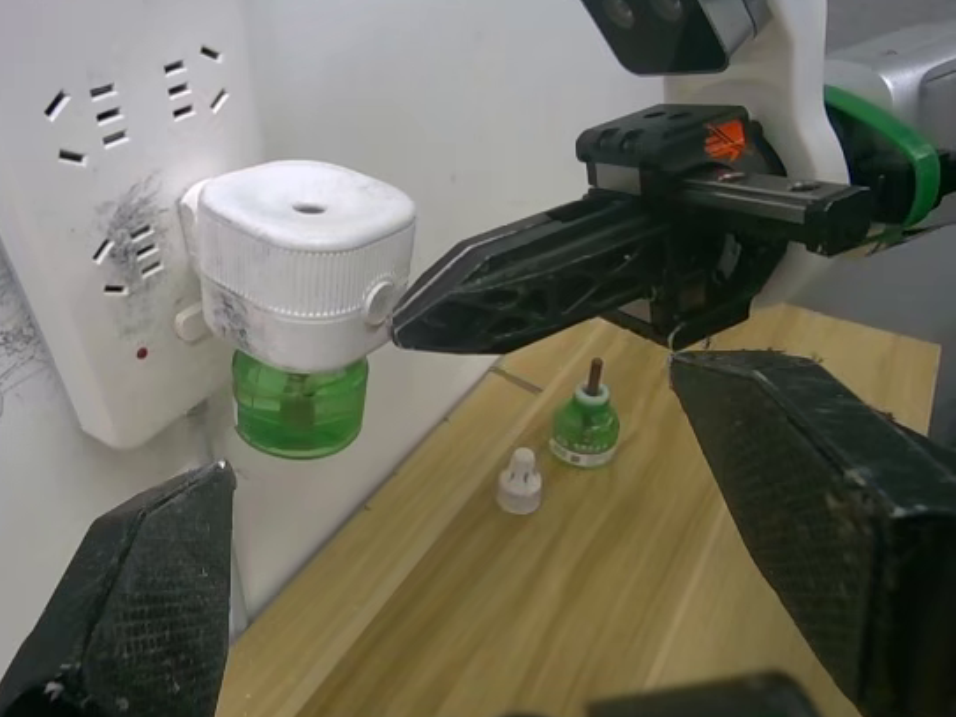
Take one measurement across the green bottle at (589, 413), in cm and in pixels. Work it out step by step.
Actual size: about 4.3 cm
Edges: (557, 413), (617, 413)
Apparent size = 617 - 557 = 60 px
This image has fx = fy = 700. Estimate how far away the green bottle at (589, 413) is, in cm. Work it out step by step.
Distance from the camera = focal length * actual size / apparent size = 700 * 4.3 / 60 = 50.2 cm
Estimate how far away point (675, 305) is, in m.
0.183
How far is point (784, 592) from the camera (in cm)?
7.9
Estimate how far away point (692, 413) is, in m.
0.101
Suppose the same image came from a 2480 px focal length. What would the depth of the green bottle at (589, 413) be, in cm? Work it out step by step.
Distance from the camera = focal length * actual size / apparent size = 2480 * 4.3 / 60 = 177.7 cm
